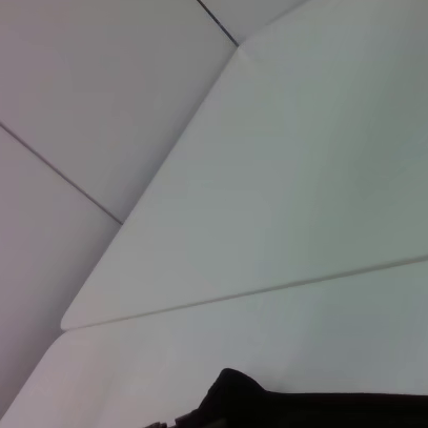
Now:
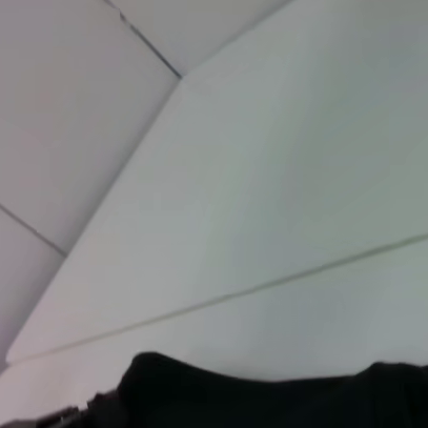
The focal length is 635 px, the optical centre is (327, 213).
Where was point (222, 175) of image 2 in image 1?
[283, 154]
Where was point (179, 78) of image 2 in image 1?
[236, 46]
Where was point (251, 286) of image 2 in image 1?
[317, 279]
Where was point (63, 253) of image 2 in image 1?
[119, 222]
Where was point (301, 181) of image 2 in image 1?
[370, 169]
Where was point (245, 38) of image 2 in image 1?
[307, 8]
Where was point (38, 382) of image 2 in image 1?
[92, 354]
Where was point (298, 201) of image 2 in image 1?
[367, 191]
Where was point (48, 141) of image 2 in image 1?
[106, 107]
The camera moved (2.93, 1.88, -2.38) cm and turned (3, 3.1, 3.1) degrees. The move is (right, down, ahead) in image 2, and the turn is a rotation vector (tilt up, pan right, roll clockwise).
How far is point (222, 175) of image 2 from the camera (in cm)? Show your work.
In image 1: (283, 154)
Lens distortion: small
With the camera's turn undone = (283, 154) rotated by (-3, -3.1, -3.1) degrees = (246, 191)
Disparity in x = 246 - 222 = 24 px
Pixels from centre = 246 - 327 = -81 px
Depth = (focal length * move right - pixels from centre * move ahead) / disparity = (635 * 2.93 - (-81) * (-2.38)) / 24 = (1860.55 - 192.78) / 24 = 1667.77 / 24 = 69.5 cm
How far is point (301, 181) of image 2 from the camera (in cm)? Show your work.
In image 1: (370, 169)
Lens distortion: small
With the camera's turn undone = (370, 169) rotated by (-3, -3.1, -3.1) degrees = (334, 201)
Disparity in x = 334 - 301 = 33 px
Pixels from centre = 334 - 327 = 7 px
Depth = (focal length * move right - pixels from centre * move ahead) / disparity = (635 * 2.93 - 7 * (-2.38)) / 33 = (1860.55 - (-16.66)) / 33 = 1877.21 / 33 = 56.9 cm
